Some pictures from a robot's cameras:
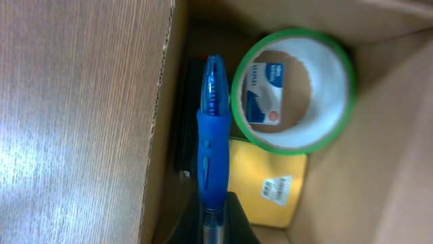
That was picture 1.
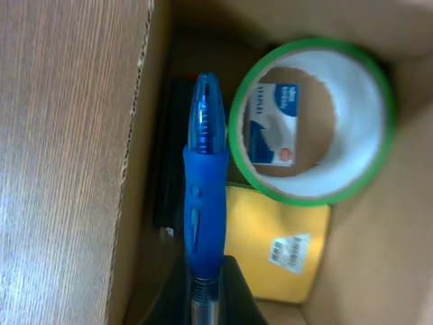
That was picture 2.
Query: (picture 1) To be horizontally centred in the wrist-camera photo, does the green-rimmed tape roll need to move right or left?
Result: left
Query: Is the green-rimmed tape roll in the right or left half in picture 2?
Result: right
